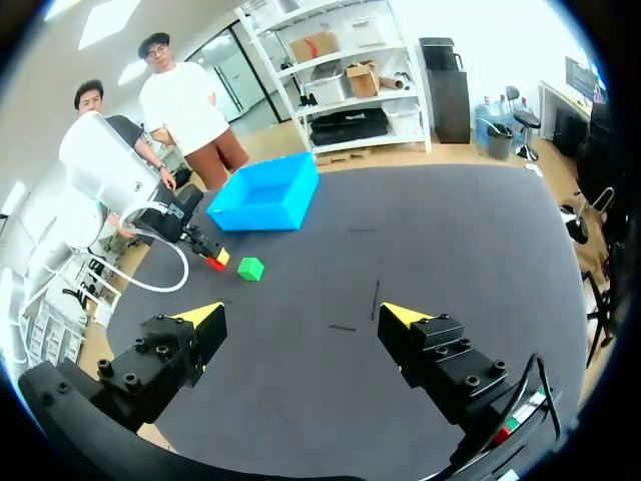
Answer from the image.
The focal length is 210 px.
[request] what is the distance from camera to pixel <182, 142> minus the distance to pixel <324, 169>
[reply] about -954 millimetres
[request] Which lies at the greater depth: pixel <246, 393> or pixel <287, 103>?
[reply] pixel <287, 103>
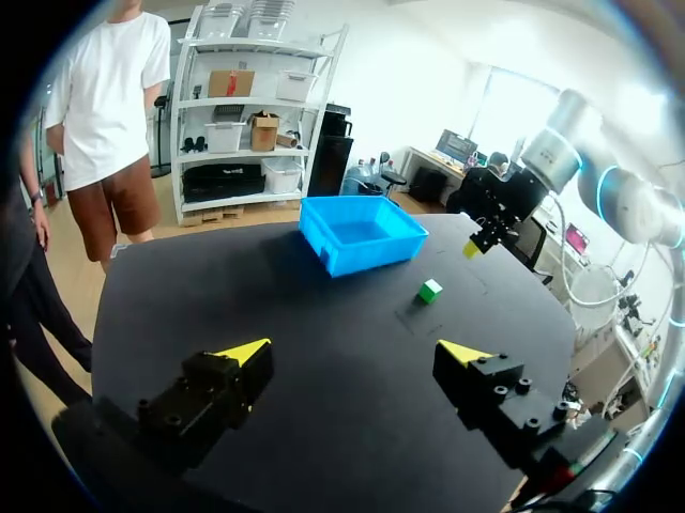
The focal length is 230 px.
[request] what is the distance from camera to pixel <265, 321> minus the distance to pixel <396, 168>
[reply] about -2366 millimetres
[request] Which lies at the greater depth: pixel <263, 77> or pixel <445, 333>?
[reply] pixel <263, 77>
